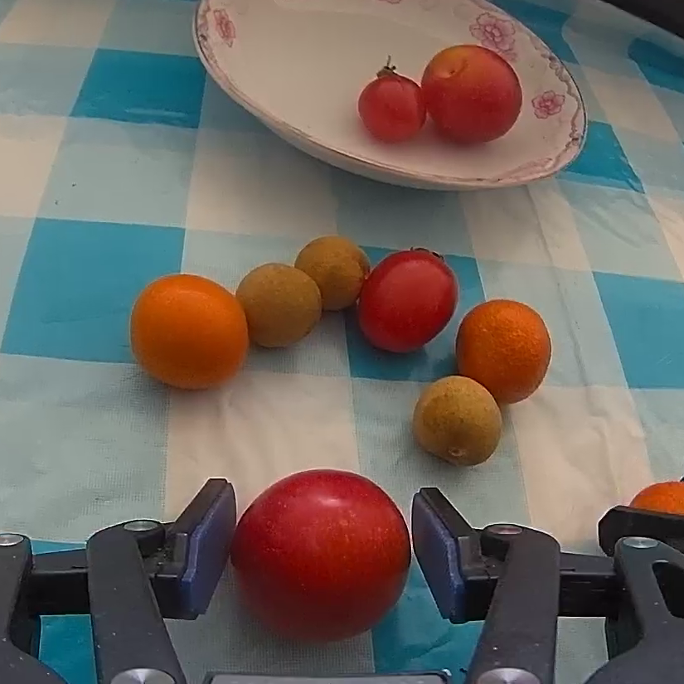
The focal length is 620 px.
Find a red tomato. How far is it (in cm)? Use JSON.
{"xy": [411, 289], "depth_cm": 19.5}
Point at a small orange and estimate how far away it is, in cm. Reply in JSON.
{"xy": [186, 327], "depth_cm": 16.8}
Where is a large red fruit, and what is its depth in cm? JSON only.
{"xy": [319, 555], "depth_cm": 12.7}
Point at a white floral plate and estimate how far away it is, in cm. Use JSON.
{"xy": [291, 39], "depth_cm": 27.8}
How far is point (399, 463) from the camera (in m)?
0.19
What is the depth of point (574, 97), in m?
0.27
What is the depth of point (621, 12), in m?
0.34
